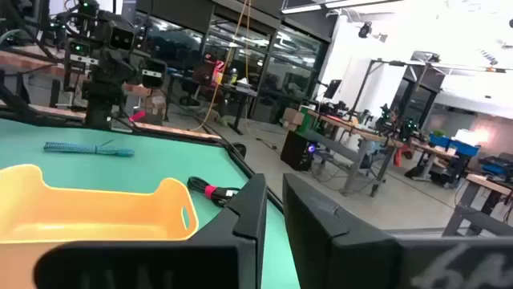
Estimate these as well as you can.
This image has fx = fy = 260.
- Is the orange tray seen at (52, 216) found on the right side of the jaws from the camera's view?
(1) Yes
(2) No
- (2) No
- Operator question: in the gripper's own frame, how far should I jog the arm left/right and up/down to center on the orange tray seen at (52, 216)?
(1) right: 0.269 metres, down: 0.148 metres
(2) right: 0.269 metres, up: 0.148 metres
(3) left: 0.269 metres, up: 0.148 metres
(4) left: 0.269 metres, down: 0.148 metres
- (4) left: 0.269 metres, down: 0.148 metres
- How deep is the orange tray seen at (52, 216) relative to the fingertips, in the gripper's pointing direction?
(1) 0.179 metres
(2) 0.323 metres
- (1) 0.179 metres
